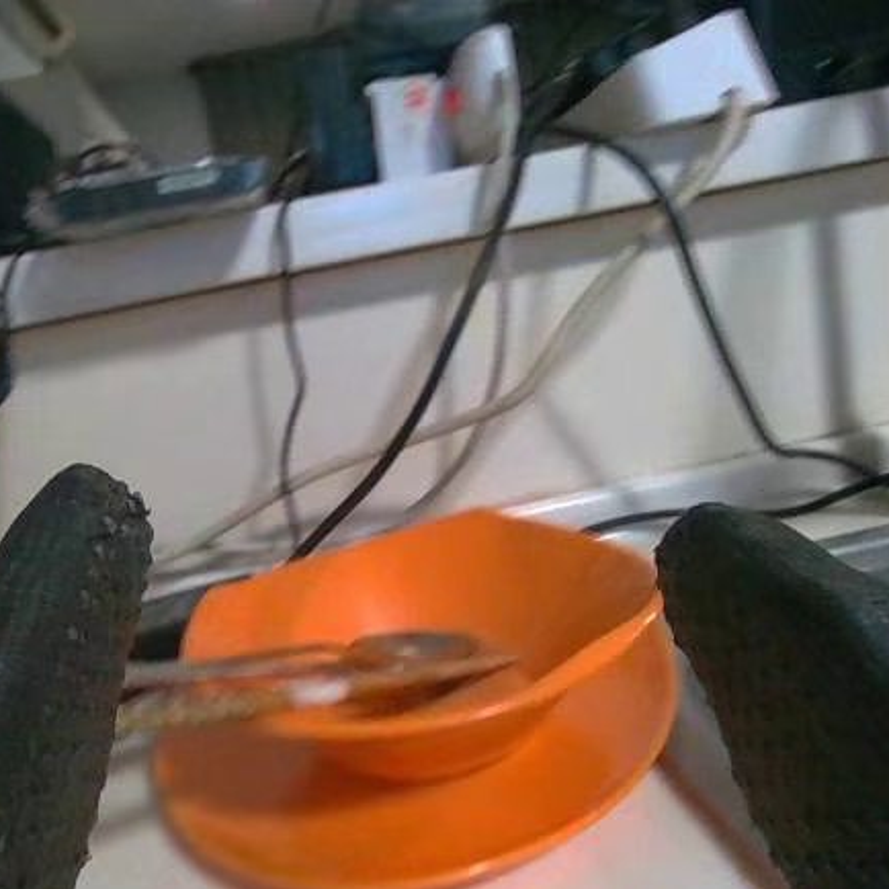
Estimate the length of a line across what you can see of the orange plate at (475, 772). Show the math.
Real size ≈ 17.9 cm
Edges: (181, 838), (669, 729)
Apparent size = sqrt((669 - 181)^2 + (838 - 729)^2) = 500 px
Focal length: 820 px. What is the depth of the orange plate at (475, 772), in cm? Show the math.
Distance from the camera = focal length * real size / apparent size = 820 * 17.9 / 500 = 29.4 cm
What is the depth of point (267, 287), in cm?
47.2
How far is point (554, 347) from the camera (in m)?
0.44
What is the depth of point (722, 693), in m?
0.09
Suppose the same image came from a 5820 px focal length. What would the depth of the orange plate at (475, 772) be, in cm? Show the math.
Distance from the camera = focal length * real size / apparent size = 5820 * 17.9 / 500 = 208.4 cm
